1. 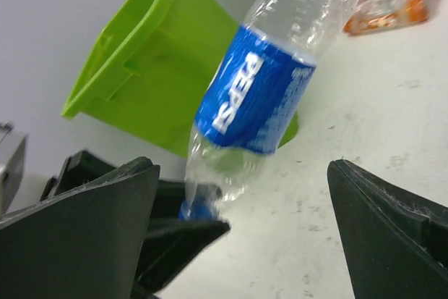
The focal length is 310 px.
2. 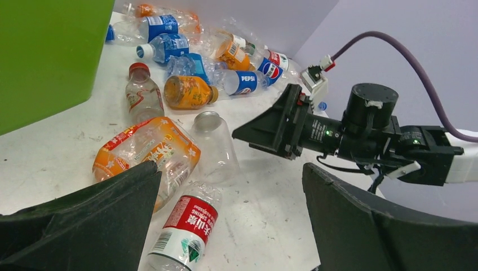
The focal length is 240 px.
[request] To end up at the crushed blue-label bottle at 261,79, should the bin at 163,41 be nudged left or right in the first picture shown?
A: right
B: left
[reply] A: right
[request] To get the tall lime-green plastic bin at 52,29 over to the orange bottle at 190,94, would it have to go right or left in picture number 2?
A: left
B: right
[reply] B: right
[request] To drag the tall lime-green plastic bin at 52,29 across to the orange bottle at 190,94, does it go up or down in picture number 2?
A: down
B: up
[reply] A: down
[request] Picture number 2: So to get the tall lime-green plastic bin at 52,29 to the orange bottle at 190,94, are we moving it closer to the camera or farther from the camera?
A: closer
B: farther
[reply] B: farther
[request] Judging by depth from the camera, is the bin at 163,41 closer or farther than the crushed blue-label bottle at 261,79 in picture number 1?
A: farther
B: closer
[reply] A: farther
